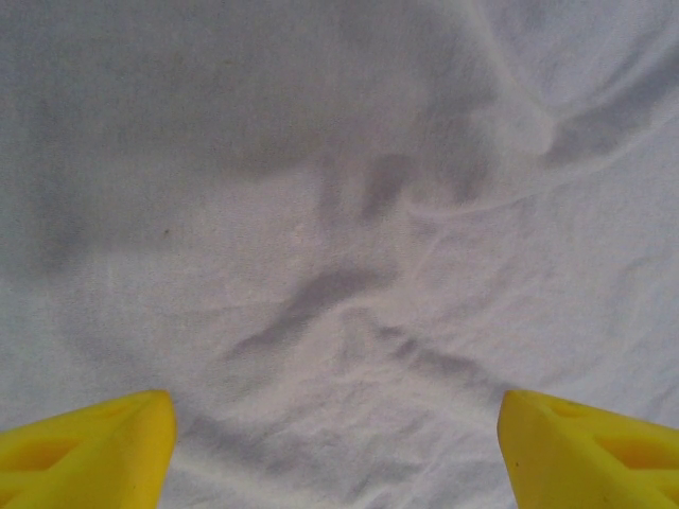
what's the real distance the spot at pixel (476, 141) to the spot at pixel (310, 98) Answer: 6.6 centimetres
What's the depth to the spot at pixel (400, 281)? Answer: 16.1 centimetres
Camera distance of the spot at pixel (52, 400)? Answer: 13.4 centimetres
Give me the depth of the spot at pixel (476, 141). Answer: 15.7 centimetres
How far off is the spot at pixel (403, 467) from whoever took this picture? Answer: 18.4 centimetres
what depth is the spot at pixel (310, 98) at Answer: 13.5 centimetres
